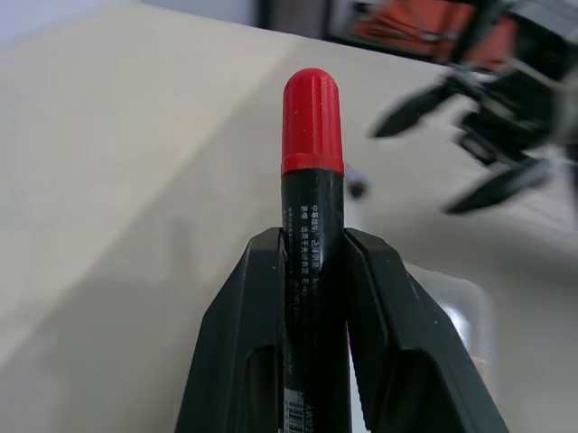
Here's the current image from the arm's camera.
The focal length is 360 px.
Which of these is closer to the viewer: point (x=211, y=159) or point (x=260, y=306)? Point (x=260, y=306)
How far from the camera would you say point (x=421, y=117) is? 11.2 inches
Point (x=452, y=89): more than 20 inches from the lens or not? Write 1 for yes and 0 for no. 0
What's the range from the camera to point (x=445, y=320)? 2.4 inches
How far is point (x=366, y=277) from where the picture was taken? 2.8 inches
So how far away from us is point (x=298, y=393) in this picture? 3.2 inches
